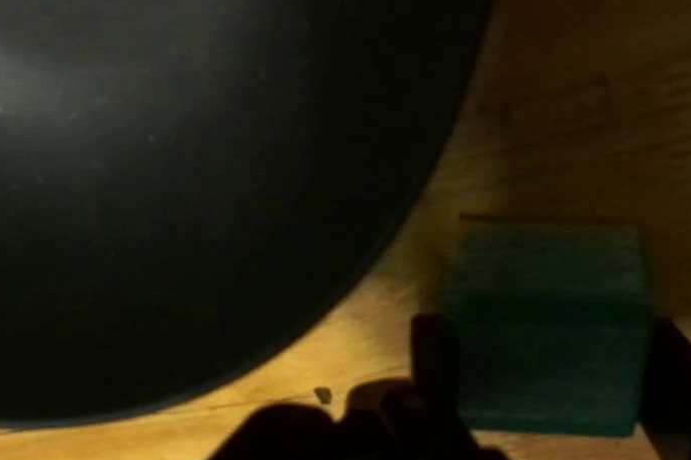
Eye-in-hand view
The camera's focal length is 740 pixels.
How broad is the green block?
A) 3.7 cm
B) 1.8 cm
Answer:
A) 3.7 cm
